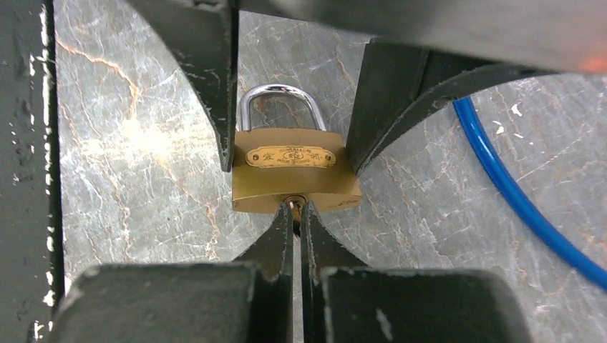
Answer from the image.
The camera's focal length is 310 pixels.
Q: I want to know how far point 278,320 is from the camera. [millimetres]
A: 57
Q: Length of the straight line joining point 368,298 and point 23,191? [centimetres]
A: 24.6
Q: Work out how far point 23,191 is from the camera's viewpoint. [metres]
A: 0.195
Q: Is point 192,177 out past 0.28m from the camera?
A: no
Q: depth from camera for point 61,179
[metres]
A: 0.199
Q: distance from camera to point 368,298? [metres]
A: 0.032
